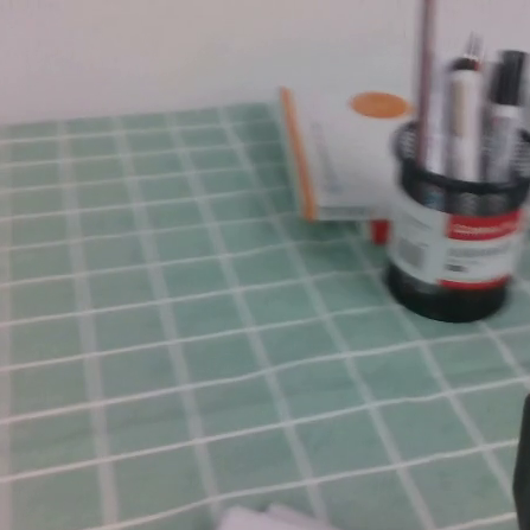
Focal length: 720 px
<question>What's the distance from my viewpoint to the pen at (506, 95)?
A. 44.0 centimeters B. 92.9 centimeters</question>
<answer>A</answer>
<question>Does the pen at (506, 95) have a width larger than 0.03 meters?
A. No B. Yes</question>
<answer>A</answer>
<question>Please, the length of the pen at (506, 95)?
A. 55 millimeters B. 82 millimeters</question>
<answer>B</answer>
